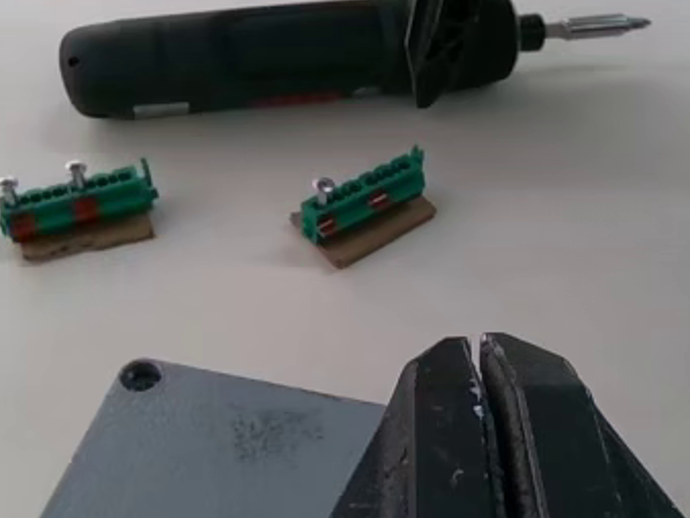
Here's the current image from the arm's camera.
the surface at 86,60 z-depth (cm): 27.5
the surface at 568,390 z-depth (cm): 7.3
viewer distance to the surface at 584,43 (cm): 32.6
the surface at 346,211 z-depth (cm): 23.7
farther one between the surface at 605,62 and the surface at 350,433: surface at 605,62
